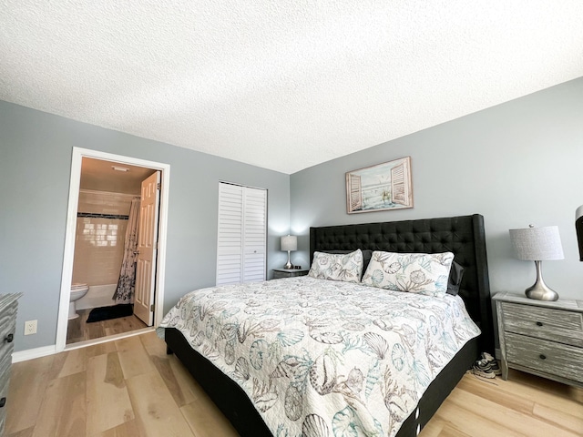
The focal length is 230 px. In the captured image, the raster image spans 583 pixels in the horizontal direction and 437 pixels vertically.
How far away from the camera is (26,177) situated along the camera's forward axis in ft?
7.50

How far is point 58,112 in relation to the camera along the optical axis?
2.41 meters

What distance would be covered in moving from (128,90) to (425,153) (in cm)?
309

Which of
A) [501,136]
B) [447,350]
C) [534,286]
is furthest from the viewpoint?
[501,136]

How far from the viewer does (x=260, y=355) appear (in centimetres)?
116

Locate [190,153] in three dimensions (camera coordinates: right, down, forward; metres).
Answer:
(-1.44, -0.93, 3.36)

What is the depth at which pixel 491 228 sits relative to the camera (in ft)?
7.39

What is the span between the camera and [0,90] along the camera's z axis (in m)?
2.06

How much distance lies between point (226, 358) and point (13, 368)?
218cm

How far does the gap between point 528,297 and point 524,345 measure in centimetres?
37

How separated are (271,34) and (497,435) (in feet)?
8.88

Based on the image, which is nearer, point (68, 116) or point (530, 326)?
point (530, 326)

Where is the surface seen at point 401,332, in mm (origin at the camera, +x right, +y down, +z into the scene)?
(584, 609, 1251)

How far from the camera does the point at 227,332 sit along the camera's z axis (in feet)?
4.74

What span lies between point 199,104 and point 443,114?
247cm

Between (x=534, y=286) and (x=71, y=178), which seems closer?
(x=534, y=286)

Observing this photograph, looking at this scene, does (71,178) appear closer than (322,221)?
Yes

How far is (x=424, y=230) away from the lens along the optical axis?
2.58 meters

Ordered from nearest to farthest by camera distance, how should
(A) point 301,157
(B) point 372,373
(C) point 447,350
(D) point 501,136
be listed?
(B) point 372,373, (C) point 447,350, (D) point 501,136, (A) point 301,157

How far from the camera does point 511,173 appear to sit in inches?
85.7

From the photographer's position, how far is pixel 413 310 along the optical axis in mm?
1555

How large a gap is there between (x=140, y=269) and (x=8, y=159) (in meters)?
1.87

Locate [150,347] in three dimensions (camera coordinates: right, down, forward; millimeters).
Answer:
(-1469, 1346, 2453)
